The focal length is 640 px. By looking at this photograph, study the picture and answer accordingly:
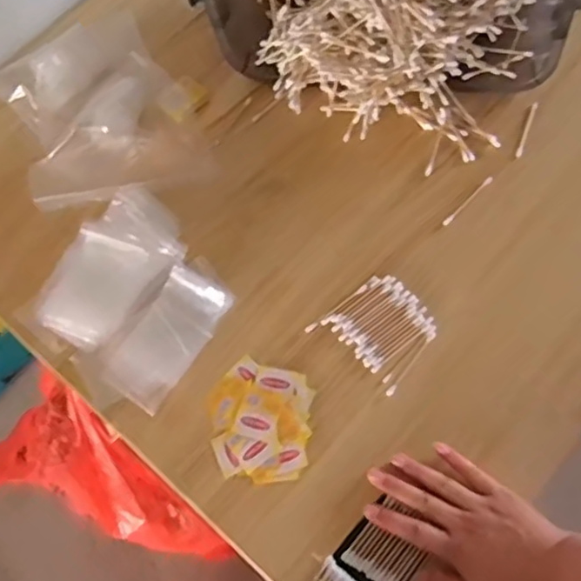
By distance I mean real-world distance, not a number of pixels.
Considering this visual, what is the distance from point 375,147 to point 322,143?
0.060m

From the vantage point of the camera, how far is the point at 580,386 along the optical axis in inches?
23.26

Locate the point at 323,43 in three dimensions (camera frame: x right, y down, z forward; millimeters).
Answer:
(37, -255, 672)

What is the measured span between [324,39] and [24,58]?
360 millimetres

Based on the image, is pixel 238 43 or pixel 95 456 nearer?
pixel 238 43

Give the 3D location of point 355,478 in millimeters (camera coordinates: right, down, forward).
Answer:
(60, 171, 578)

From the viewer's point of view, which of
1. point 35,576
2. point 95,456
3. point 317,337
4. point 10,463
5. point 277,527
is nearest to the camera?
point 277,527

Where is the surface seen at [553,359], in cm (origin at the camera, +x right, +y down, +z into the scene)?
(25.8, 6.8, 60.5)

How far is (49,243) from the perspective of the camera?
2.800 feet

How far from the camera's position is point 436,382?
1.992 feet

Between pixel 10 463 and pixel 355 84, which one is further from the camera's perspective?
pixel 10 463

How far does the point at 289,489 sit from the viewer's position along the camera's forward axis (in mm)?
575

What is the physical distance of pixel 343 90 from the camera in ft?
2.263

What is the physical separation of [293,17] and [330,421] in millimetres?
431

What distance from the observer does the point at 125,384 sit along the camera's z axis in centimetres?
63.8

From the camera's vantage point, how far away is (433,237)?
0.652m

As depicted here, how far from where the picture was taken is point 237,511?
58.0cm

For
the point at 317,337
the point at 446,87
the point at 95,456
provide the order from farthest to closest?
the point at 95,456
the point at 446,87
the point at 317,337

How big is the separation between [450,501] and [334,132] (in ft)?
1.336

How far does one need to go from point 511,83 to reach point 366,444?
42.4cm

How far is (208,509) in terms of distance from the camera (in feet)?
1.922

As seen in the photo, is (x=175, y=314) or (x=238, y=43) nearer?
(x=175, y=314)

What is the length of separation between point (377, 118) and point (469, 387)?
0.304m
